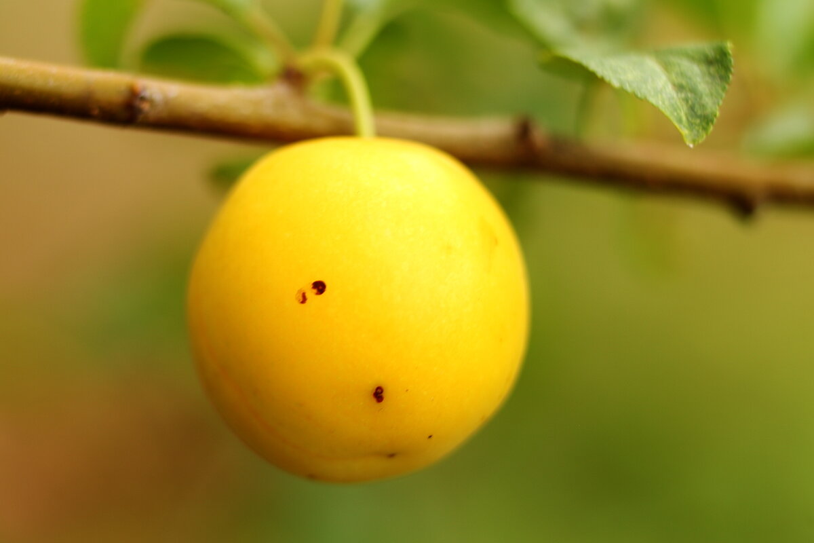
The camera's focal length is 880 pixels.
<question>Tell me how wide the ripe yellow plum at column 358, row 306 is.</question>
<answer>29 mm</answer>
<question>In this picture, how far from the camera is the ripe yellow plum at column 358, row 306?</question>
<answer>69 mm</answer>
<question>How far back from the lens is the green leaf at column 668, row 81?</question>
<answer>72 mm</answer>
